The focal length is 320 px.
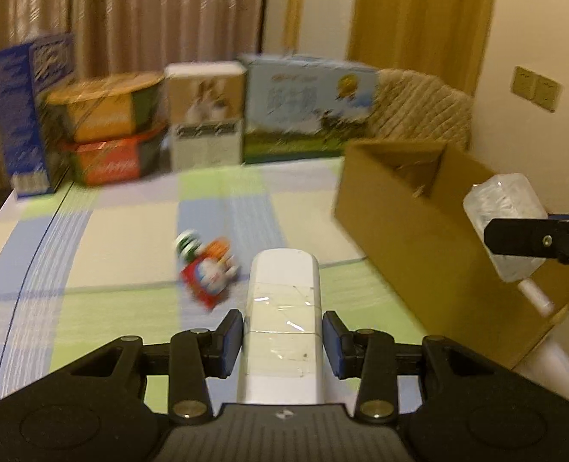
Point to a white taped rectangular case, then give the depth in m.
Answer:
(283,307), 0.148 m

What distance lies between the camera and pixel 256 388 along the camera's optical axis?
0.12 metres

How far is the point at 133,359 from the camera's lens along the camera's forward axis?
7.8 centimetres

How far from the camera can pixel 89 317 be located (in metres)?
0.29

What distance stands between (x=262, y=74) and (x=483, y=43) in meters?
0.77

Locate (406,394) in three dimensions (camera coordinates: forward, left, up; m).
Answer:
(0.255, -0.114, -0.152)

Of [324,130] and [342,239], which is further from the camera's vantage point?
[324,130]

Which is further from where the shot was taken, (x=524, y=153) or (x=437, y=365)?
(x=524, y=153)

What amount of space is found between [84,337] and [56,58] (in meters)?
0.48

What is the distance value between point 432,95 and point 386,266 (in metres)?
0.61

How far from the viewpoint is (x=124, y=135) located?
1.477 ft

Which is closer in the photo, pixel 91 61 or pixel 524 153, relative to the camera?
pixel 524 153

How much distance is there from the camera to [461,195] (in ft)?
1.54

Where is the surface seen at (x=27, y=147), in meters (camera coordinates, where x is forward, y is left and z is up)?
(0.384, 0.419, 0.141)

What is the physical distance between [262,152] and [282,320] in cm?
47.8

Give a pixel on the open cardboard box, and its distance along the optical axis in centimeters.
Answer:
(403, 225), 32.7 centimeters

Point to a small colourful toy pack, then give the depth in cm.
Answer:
(208,268), 32.1 cm

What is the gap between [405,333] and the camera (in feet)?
1.04

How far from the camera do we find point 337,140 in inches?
24.72

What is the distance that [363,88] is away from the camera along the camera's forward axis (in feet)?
1.89
